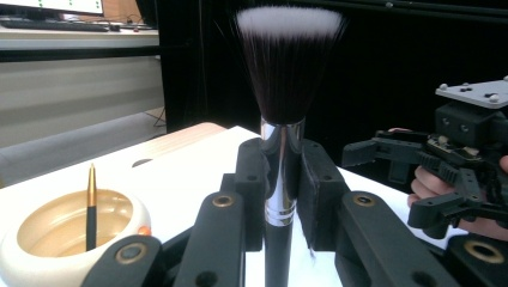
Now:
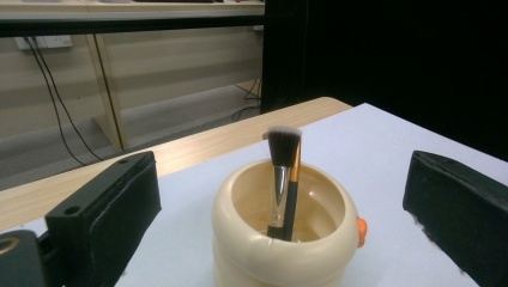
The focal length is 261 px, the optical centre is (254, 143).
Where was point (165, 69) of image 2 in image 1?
[54, 101]
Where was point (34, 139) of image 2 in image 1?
out of view
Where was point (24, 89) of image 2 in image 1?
out of view
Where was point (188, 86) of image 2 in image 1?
[85, 118]
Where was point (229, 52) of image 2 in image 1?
[130, 80]
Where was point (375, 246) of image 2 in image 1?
hidden
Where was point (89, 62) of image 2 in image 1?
out of view
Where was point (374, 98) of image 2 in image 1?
[266, 119]
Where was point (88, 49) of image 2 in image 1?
out of view
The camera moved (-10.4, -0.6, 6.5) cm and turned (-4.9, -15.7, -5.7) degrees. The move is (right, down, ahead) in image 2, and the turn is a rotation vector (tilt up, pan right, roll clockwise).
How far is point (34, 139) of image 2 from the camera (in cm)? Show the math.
In image 1: out of view, so can't triangulate
Depth by eye ≈ 115.6 cm
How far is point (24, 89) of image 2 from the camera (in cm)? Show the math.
In image 1: out of view, so can't triangulate
Depth by eye ≈ 103.2 cm
